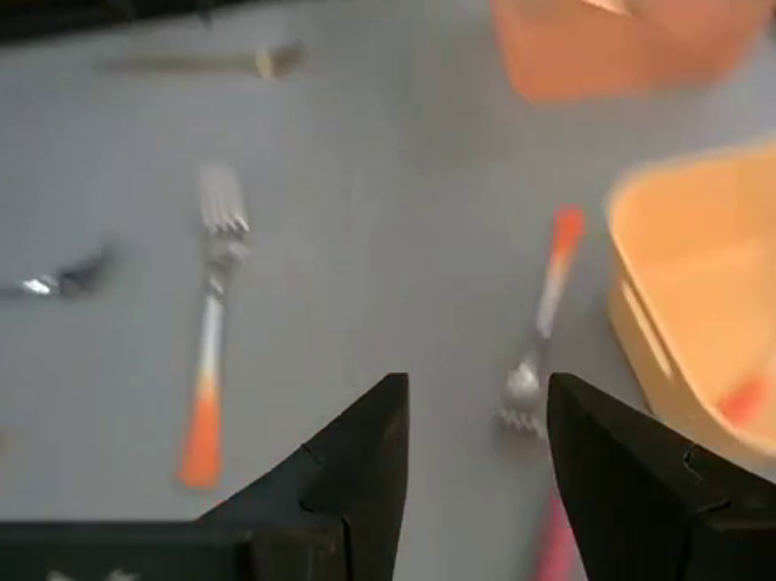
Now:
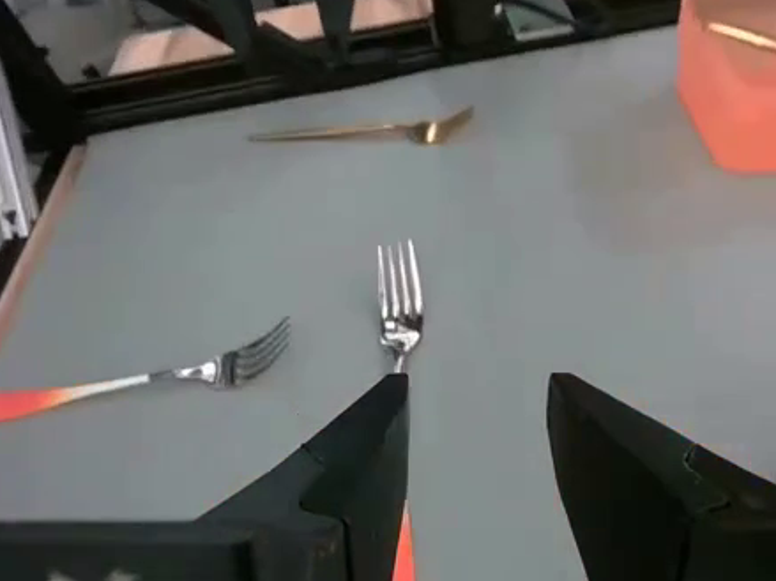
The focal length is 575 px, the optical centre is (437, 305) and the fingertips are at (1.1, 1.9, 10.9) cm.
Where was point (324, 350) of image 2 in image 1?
[152, 262]
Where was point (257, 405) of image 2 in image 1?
[89, 313]
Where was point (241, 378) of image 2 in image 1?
[74, 291]
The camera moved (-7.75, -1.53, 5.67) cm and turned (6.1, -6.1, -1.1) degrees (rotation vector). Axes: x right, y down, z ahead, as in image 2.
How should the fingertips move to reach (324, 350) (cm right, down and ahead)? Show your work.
In image 1: (152, 262)
Lens distortion: small
Without the rotation = (152, 262) rotated by (-6.1, 6.1, 1.1) degrees = (226, 319)
Shift in x = 226 - 324 = -98 px
Pixels from centre = 226 - 437 = -211 px
Depth = (focal length * move right - pixels from centre * move ahead) / shift = (575 * (-7.75) - (-211) * 5.67) / (-98) = (-4456.25 - (-1196.37)) / (-98) = -3259.88 / (-98) = 33.3 cm
Right of the camera = (x - centre x) * depth / focal length = (324 - 437) * 33.3 / 575 = -6.5 cm
Down from the camera = (y - centre y) * depth / focal length = (350 - 305) * 33.3 / 575 = 2.6 cm
Offset = (right, down, depth) - fingertips = (-6.5, 2.6, 33.3) - (1.1, 1.9, 10.9) = (-7.6, 0.7, 22.4) cm
Between the fingers? no
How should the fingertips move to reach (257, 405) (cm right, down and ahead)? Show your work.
In image 1: (89, 313)
Lens distortion: small
Without the rotation = (89, 313) rotated by (-6.1, 6.1, 1.1) degrees = (165, 367)
Shift in x = 165 - 257 = -92 px
Pixels from centre = 165 - 437 = -272 px
Depth = (focal length * move right - pixels from centre * move ahead) / shift = (575 * (-7.75) - (-272) * 5.67) / (-92) = (-4456.25 - (-1542.24)) / (-92) = -2914.01 / (-92) = 31.7 cm
Right of the camera = (x - centre x) * depth / focal length = (257 - 437) * 31.7 / 575 = -9.9 cm
Down from the camera = (y - centre y) * depth / focal length = (405 - 305) * 31.7 / 575 = 5.5 cm
Offset = (right, down, depth) - fingertips = (-9.9, 5.5, 31.7) - (1.1, 1.9, 10.9) = (-11.0, 3.6, 20.8) cm
Between the fingers? no
